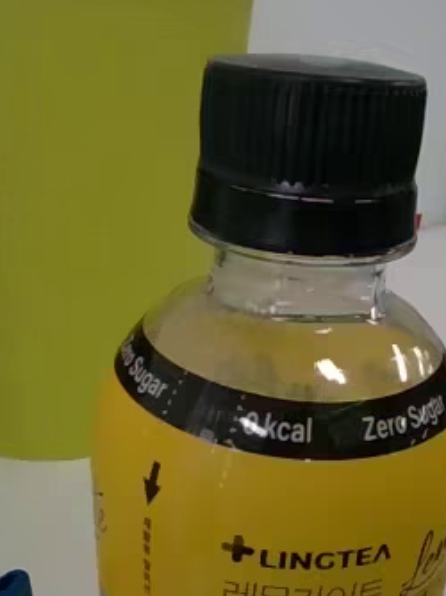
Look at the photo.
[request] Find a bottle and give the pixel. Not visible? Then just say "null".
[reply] x=284, y=580
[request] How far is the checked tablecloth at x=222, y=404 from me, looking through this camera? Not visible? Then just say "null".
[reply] null
